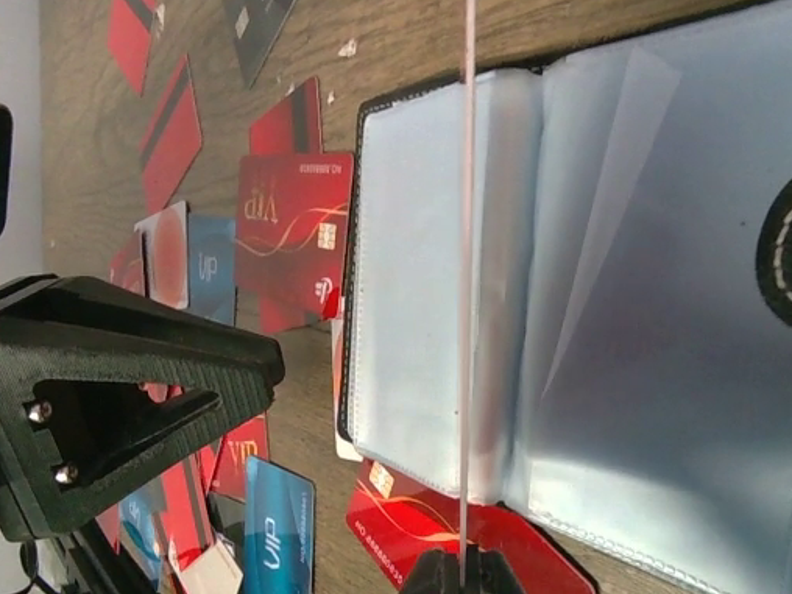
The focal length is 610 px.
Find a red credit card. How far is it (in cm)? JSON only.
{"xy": [292, 211], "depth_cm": 22.3}
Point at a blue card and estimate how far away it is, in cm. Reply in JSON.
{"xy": [278, 549], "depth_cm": 24.1}
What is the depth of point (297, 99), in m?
0.22
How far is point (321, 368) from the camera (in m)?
0.21
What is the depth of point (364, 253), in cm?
17.2
